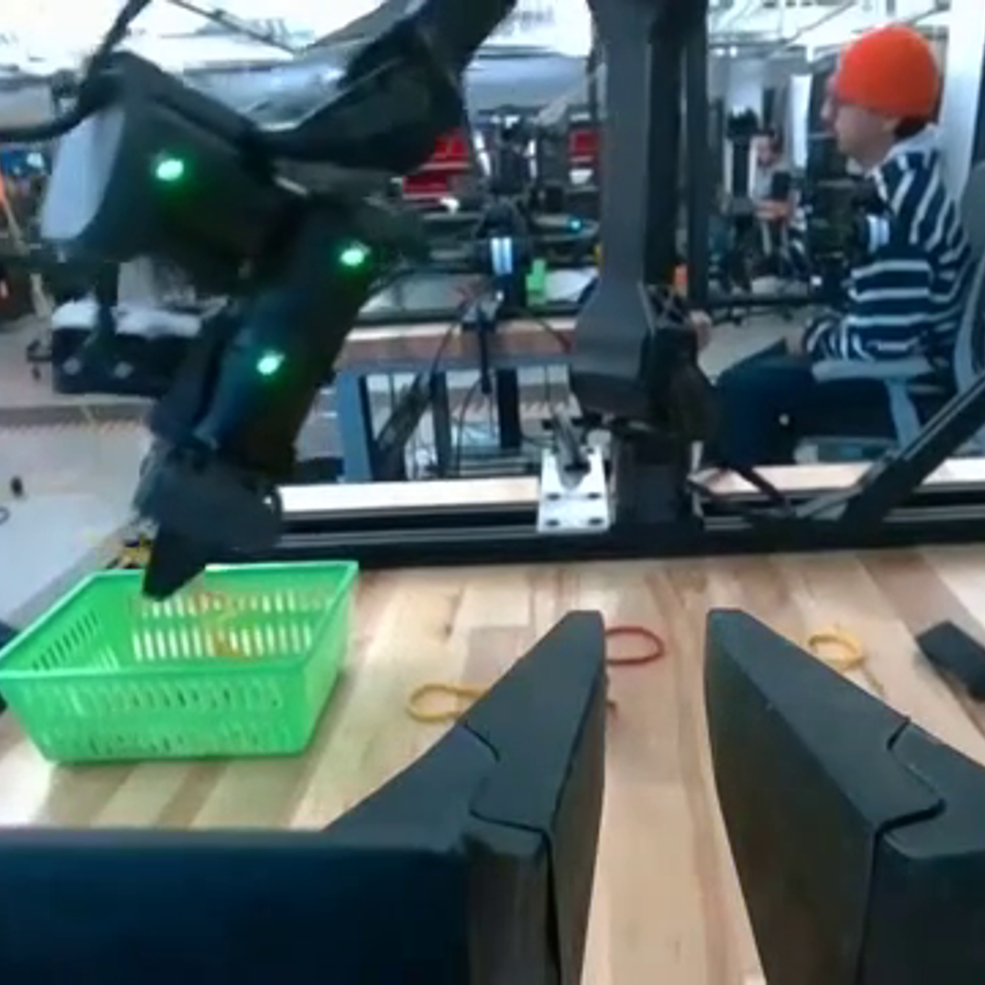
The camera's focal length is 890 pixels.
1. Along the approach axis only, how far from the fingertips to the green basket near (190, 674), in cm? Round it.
25
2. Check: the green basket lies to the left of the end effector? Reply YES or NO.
YES
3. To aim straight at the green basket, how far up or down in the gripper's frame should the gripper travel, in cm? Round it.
down 15
